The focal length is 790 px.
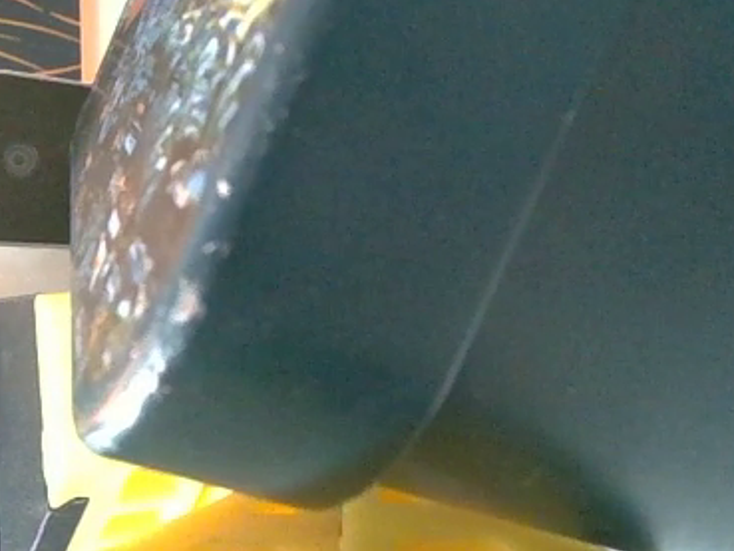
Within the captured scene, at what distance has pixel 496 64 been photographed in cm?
4.8

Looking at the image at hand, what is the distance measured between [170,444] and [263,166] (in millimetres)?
22

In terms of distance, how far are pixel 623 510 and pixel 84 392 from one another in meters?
0.045

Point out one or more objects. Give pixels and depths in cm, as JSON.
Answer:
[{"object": "box", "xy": [540, 82], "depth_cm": 4.9}]

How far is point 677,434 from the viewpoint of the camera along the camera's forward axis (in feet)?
0.210

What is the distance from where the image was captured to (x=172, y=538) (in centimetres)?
7.3

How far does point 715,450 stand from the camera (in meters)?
0.066

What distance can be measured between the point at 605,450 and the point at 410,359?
0.020 meters

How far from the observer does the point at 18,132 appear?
0.185 m

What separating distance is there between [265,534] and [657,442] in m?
0.035

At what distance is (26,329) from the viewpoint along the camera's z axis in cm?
13.6

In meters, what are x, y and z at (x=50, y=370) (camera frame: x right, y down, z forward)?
(-0.052, 0.016, 0.126)

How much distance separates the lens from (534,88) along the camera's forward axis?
5.0cm

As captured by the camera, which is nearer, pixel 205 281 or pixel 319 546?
pixel 205 281

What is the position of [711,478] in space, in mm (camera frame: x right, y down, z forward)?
(28, 16, 67)

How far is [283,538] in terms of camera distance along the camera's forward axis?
7.3 cm
